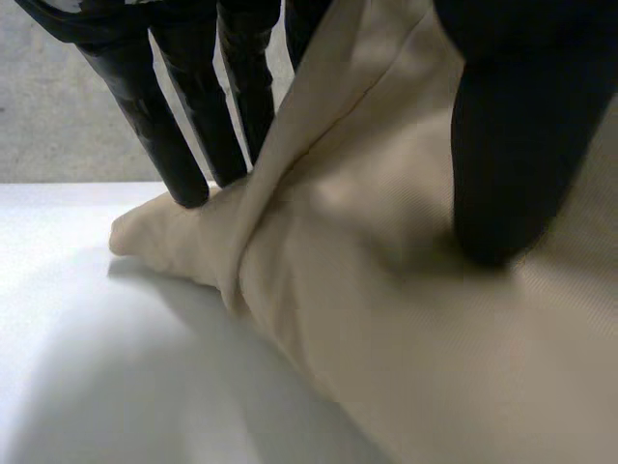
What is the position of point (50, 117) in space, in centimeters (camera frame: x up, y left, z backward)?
(16.8, 36.9, -53.5)

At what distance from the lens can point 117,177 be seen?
23.38 inches

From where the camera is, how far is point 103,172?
1.920 ft

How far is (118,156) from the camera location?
58.7 centimetres

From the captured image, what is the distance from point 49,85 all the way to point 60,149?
8.7 cm

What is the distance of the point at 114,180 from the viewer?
59.2 centimetres

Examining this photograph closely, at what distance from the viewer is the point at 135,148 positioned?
594 mm

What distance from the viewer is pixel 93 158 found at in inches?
22.57

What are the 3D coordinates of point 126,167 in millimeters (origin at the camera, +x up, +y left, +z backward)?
(107, 291, -597)

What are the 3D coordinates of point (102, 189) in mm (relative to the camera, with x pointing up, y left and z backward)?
(66, 301, -547)

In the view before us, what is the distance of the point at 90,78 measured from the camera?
54.1 cm

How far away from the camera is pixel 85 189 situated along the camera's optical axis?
53.7cm

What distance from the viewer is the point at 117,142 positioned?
0.58 meters
